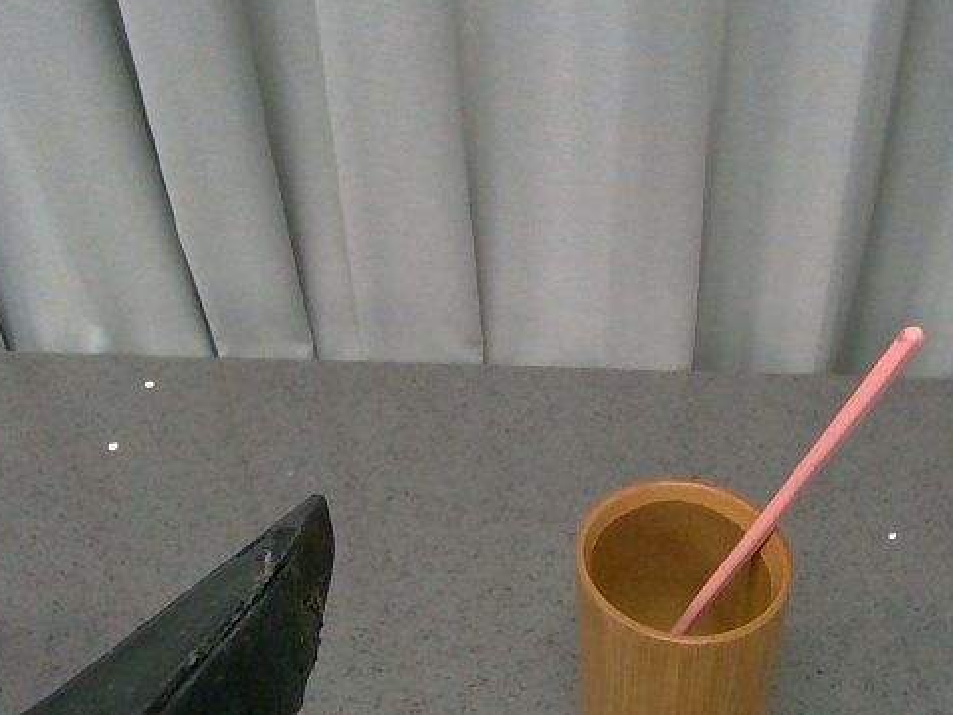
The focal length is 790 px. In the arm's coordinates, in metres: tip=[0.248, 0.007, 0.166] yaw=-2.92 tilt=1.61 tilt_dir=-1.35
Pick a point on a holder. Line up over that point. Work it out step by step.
Holder: pixel (682, 644)
Where the gripper would land: below the image
Gap right in the image ≈ 0.024 m
Gap up in the image ≈ 0.111 m
Image right, in the arm's axes = (cos(yaw), sin(yaw)) = (cos(-2.92), sin(-2.92)) = (-0.976, -0.220)
Image up, in the arm's axes = (-sin(yaw), cos(yaw)) = (0.220, -0.976)
Move = gap right * image right + gap up * image up = 0.024 * (-0.976, -0.220) + 0.111 * (0.220, -0.976) = (0.001, -0.114) m
New position = tip + move = (0.248, 0.007) + (0.001, -0.114) = (0.249, -0.107) m
Length of the move = sqrt(0.001^2 + (-0.114)^2) = 0.114 m
Lined up before moving (within 0.02 m)? 0.114 >= 0.02, so no
